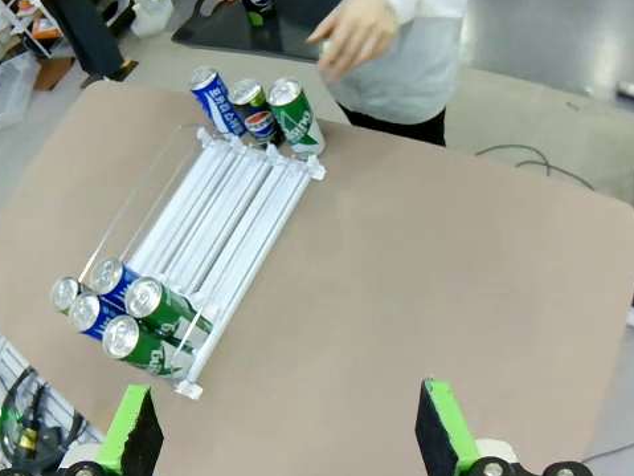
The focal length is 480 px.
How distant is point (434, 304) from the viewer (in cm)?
57.9

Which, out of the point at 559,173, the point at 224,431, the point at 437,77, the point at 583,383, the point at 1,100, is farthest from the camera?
the point at 1,100

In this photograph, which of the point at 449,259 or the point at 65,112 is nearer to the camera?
the point at 449,259

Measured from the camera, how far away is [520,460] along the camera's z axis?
46.5 centimetres

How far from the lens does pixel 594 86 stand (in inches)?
67.05

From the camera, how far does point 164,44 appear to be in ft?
8.675

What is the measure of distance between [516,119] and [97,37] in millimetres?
2152

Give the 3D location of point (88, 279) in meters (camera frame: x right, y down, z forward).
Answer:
(-0.389, 0.070, 0.757)

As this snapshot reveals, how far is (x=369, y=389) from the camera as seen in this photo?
1.814 feet

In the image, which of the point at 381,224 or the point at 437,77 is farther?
the point at 437,77

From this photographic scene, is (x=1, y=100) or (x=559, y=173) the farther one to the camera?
(x=1, y=100)

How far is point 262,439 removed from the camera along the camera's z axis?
558mm

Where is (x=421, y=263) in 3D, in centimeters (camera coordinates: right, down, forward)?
(13.4, 3.2, 60.9)

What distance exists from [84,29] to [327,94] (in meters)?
1.397

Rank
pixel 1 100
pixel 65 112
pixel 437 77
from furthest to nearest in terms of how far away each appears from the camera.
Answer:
pixel 1 100 → pixel 65 112 → pixel 437 77

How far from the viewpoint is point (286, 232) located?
687 millimetres

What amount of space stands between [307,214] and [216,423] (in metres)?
0.316

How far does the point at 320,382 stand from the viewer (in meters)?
0.573

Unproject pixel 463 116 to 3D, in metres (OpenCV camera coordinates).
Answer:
(0.582, -0.479, 1.808)

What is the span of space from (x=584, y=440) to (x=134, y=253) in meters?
0.701

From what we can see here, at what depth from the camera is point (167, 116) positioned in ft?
2.923

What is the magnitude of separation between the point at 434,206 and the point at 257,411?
35.6 cm

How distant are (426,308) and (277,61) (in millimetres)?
1921
